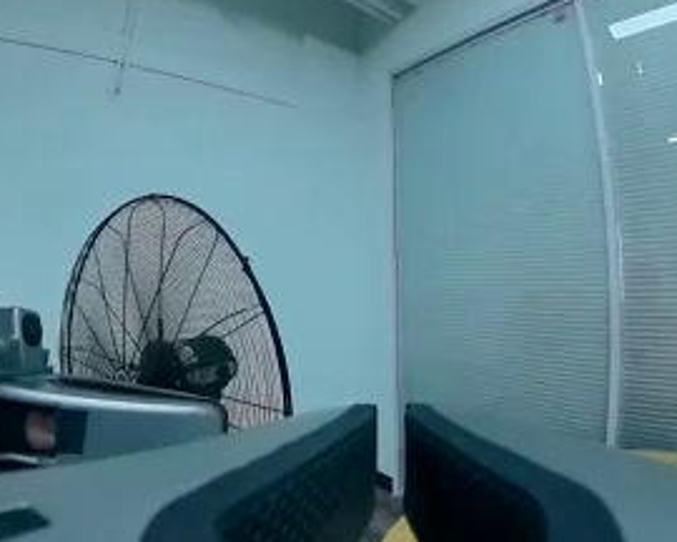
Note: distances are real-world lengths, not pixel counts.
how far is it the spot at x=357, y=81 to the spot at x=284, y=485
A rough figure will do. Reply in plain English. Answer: The segment joining the spot at x=357, y=81 and the spot at x=284, y=485 has a length of 2.3 m.
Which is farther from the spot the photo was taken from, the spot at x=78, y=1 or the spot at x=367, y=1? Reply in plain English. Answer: In terms of distance to the camera, between the spot at x=78, y=1 and the spot at x=367, y=1 the larger belongs to the spot at x=367, y=1.
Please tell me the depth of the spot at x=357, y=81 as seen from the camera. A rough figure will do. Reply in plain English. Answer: The scene depth at the spot at x=357, y=81 is 2.1 m.
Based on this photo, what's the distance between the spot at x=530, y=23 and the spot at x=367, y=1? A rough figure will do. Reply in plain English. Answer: The distance from the spot at x=530, y=23 to the spot at x=367, y=1 is 0.9 m.
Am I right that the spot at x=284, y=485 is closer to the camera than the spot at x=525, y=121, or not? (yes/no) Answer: Yes.
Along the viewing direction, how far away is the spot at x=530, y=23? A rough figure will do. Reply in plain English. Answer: Measured from the camera, the spot at x=530, y=23 is 1.3 m away.
